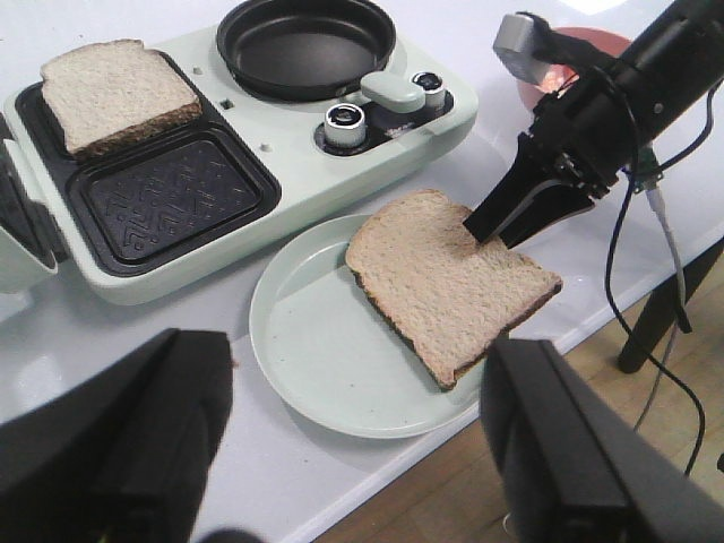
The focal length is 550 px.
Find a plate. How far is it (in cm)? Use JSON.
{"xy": [329, 362], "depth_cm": 38.6}
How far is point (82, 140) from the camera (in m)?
0.428
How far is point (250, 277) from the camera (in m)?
0.436
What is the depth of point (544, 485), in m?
0.077
